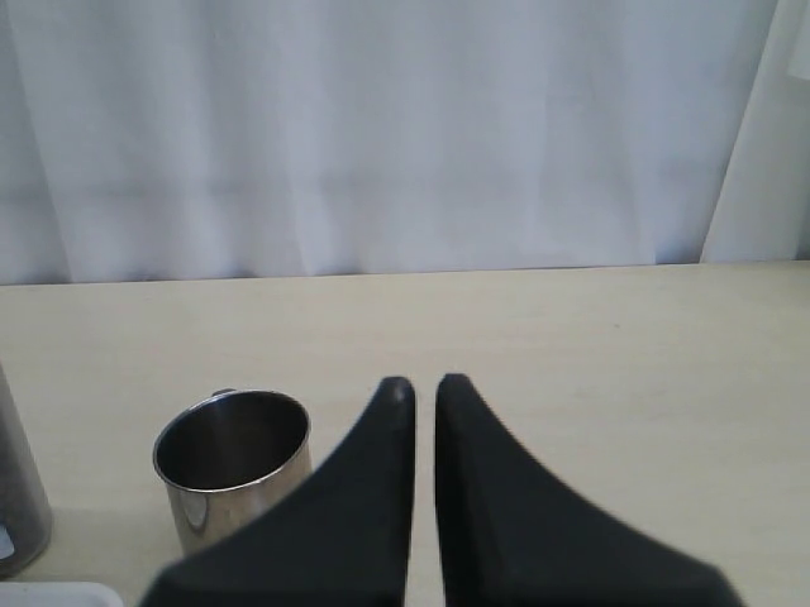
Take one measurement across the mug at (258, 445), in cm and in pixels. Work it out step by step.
Actual span ≈ 8.2 cm
Edge pixels: (168, 491), (308, 421)
Span in the image = sqrt((308 - 168)^2 + (491 - 421)^2) = 157 px
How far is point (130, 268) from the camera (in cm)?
76.3
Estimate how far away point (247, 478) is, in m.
0.407
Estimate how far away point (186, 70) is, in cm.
65.5
